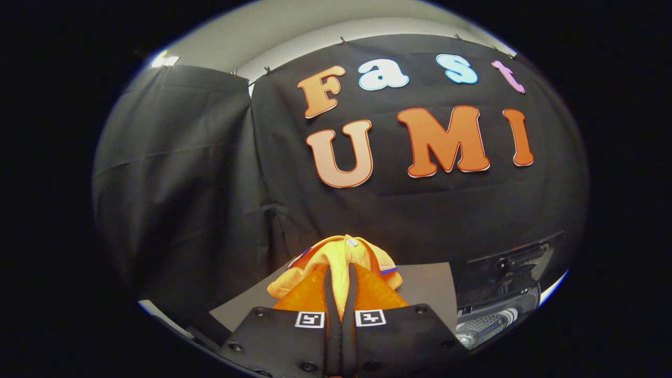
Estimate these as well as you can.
Looking at this photo, is the spot at (274, 158) or the grey tabletop at (425, 286) farther from where the picture was taken?
(A) the grey tabletop at (425, 286) (B) the spot at (274, 158)
B

How far away does the spot at (464, 221) sit from the point where this was shot?
(A) 59.5 centimeters (B) 120.9 centimeters
A

What's the depth to the spot at (291, 315)?
(A) 6.2 centimeters (B) 4.2 centimeters
A

How far back from the lens is the spot at (284, 231)?
(A) 26.6 centimeters (B) 90.9 centimeters (C) 168.1 centimeters (D) 49.1 centimeters
B

how far away is the spot at (456, 198) from the camera in this shot
(A) 59.4 centimeters (B) 136.0 centimeters (C) 205.7 centimeters (D) 89.9 centimeters
A

What's the distance from my viewpoint to the spot at (203, 185)?
(A) 57.8 centimeters (B) 101.7 centimeters
A

Depth reading at the spot at (463, 248)?
(A) 61.6 centimeters (B) 118.0 centimeters (C) 226.2 centimeters (D) 32.1 centimeters
A

